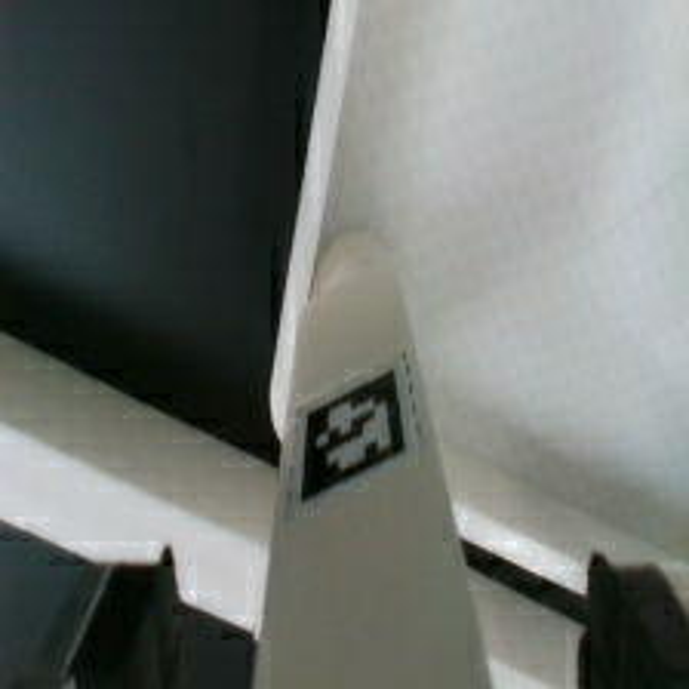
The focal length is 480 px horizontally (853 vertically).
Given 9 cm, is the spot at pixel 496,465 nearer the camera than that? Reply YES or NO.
NO
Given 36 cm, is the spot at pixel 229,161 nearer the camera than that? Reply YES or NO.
YES
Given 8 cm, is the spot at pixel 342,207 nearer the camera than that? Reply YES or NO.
NO
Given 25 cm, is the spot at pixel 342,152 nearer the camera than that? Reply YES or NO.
YES
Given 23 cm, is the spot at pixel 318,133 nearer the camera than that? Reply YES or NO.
YES
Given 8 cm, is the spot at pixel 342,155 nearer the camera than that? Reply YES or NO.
NO
